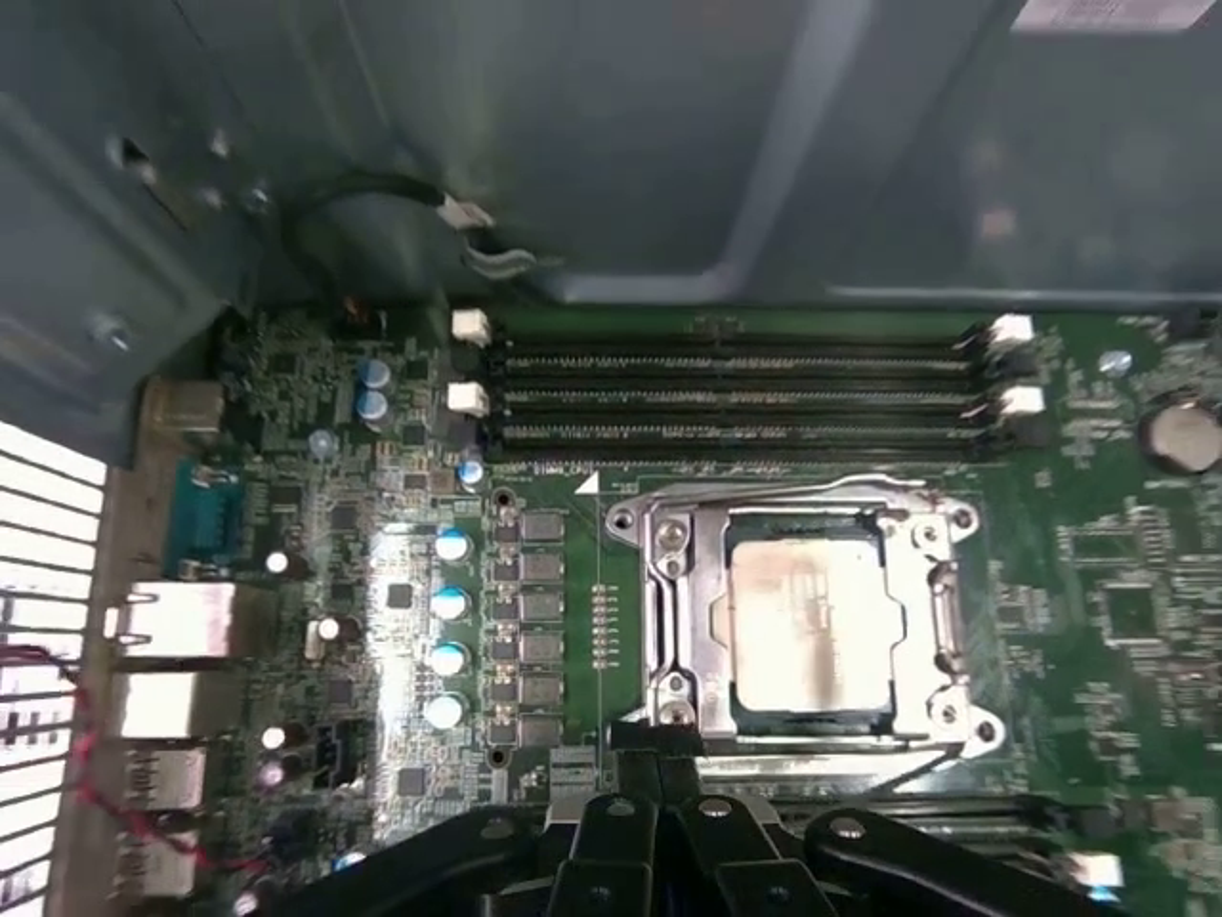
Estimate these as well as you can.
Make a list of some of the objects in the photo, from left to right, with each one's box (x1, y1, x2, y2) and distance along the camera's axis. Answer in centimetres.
- red cable: [0, 644, 265, 871], 17.2 cm
- green motherboard: [166, 304, 1222, 915], 20.6 cm
- black cable: [279, 172, 447, 311], 16.1 cm
- blue capacitor: [355, 392, 390, 426], 20.4 cm
- blue capacitor: [357, 359, 391, 390], 20.6 cm
- blue capacitor: [428, 642, 468, 678], 18.9 cm
- blue capacitor: [430, 586, 470, 621], 19.3 cm
- blue capacitor: [433, 527, 472, 564], 19.6 cm
- blue capacitor: [456, 458, 485, 491], 20.1 cm
- black RAM slot: [489, 439, 980, 464], 21.2 cm
- black RAM slot: [495, 336, 966, 361], 21.7 cm
- black RAM slot: [500, 401, 970, 426], 21.2 cm
- black RAM slot: [769, 793, 1060, 823], 19.1 cm

